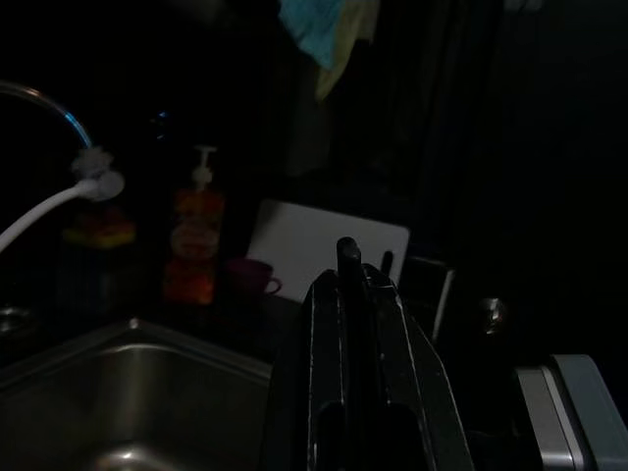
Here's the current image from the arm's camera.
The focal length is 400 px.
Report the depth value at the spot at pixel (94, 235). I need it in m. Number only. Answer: 0.55
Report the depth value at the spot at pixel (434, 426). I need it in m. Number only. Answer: 0.06
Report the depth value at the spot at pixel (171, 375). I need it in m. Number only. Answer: 0.57
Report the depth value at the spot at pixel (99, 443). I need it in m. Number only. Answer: 0.54
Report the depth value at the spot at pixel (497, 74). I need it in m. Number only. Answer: 0.67
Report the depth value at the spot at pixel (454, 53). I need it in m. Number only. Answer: 0.70
